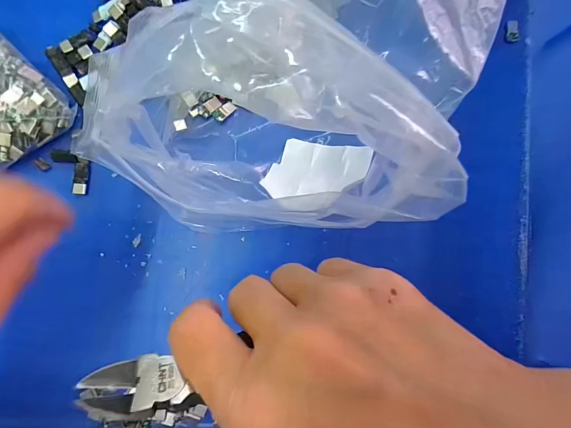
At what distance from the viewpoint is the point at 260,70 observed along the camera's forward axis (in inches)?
4.80

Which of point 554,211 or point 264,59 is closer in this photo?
point 264,59

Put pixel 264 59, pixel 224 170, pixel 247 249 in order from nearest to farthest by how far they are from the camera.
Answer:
1. pixel 264 59
2. pixel 224 170
3. pixel 247 249

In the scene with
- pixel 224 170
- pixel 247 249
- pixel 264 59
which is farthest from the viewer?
pixel 247 249

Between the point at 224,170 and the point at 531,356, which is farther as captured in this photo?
the point at 531,356

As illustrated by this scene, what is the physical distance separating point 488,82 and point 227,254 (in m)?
0.23

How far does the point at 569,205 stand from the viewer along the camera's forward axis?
199 mm

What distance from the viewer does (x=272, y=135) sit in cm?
21.5

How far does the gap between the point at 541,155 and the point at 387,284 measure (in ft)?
0.65

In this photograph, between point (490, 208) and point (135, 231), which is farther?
point (490, 208)

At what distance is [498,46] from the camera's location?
0.24 meters

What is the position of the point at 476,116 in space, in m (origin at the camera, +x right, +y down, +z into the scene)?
(0.143, -0.073, 0.238)

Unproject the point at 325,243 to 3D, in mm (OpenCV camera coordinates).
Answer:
(27, 20, 216)

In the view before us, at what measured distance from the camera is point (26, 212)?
0.11 metres

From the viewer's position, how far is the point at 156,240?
0.21 m

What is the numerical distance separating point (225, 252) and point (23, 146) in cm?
13.7

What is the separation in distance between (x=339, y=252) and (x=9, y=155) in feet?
0.70

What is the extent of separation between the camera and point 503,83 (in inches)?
9.26

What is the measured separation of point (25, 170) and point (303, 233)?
7.13 inches

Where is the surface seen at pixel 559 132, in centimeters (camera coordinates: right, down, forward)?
(18.1, -5.4, 21.0)

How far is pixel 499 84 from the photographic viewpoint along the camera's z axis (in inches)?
9.29

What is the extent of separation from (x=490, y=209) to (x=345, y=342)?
0.20 m

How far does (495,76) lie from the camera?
0.775ft
